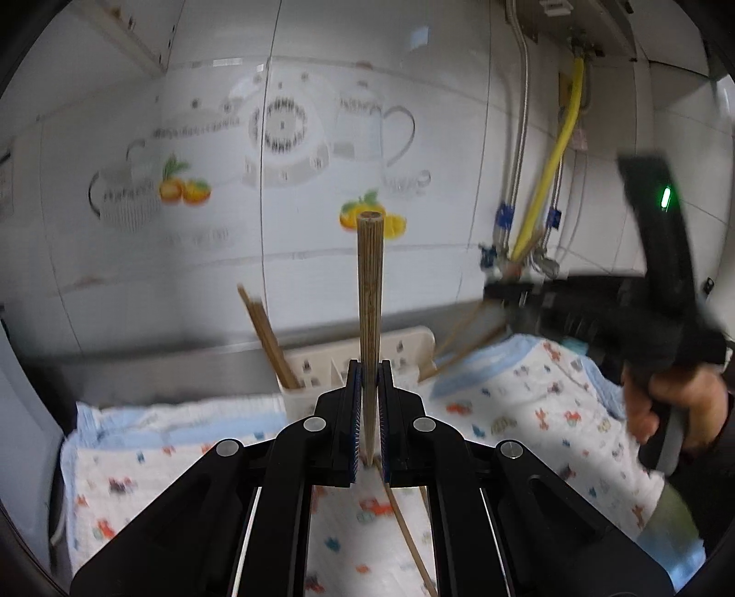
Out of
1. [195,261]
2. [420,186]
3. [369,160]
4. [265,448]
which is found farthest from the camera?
[420,186]

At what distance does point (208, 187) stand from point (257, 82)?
134 mm

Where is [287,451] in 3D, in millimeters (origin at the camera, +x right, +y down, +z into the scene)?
(-22, 42, 66)

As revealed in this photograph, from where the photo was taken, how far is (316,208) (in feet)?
1.099

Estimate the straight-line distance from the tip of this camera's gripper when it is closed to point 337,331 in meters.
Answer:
0.290

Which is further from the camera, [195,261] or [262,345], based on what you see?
[195,261]

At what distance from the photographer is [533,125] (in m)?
0.399

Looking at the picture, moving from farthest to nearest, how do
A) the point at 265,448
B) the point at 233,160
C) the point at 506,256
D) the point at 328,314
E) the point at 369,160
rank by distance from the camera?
1. the point at 506,256
2. the point at 328,314
3. the point at 369,160
4. the point at 233,160
5. the point at 265,448

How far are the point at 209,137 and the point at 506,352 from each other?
64.3 cm

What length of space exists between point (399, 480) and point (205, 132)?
1.134ft

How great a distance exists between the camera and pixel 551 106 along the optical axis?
394 mm

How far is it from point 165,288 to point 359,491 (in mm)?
352

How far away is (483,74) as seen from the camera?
320mm

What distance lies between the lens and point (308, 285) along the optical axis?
37.8 cm

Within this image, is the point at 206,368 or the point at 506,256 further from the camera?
the point at 506,256

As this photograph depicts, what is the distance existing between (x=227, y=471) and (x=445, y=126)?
0.435m

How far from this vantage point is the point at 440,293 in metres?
0.486

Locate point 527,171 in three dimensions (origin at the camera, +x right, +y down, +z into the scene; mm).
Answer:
(295, -237, 438)

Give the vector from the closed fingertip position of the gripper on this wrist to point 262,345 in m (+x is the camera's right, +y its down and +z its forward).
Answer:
(-0.090, 0.006, 0.094)

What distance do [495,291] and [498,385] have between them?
34.8cm

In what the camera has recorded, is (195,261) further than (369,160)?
No

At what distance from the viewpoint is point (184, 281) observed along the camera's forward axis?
301mm

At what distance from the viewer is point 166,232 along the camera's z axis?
26.5 centimetres

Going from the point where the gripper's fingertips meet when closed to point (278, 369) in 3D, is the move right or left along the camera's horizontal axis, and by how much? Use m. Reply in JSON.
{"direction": "left", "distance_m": 0.084}

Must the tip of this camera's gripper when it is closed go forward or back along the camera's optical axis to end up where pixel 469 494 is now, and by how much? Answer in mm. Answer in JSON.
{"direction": "back", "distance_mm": 79}

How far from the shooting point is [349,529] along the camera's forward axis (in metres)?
0.239

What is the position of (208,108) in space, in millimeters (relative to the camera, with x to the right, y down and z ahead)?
(-179, -208, 222)
